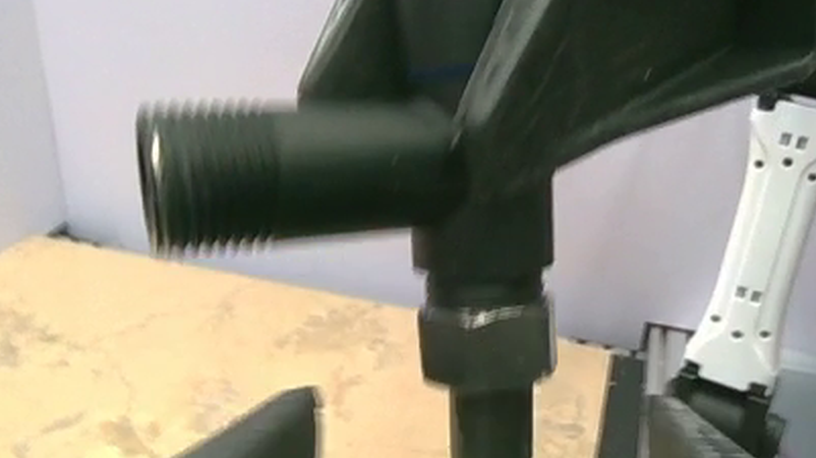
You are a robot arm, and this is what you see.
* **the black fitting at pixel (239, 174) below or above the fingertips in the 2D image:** above
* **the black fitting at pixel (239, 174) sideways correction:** 0.029 m left
